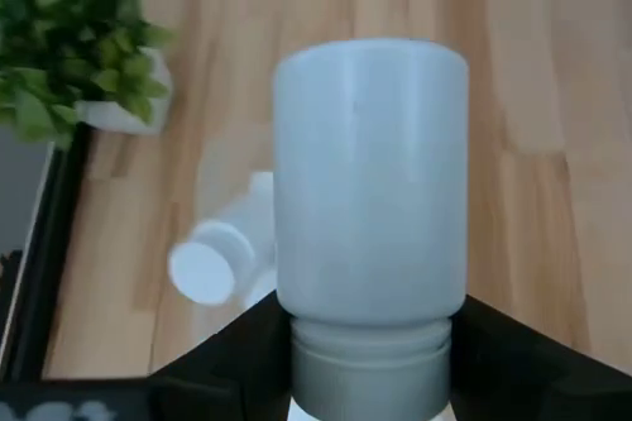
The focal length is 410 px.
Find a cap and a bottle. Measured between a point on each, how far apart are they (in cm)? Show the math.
Cap: pixel (369, 371), depth ≈ 7.3 cm
Bottle: pixel (372, 94), depth ≈ 6.8 cm
Difference in the image plane ≈ 4.8 cm
Depth difference = 7.3 − 6.8 = 0.5 cm
Distance = √(difference in the image plane² + depth difference²) = √(4.8² + 0.5²) = 4.8 cm
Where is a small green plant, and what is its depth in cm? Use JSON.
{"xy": [57, 57], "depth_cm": 27.0}
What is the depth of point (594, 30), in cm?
31.0
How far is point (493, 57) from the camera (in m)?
0.32
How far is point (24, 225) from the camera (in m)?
0.35
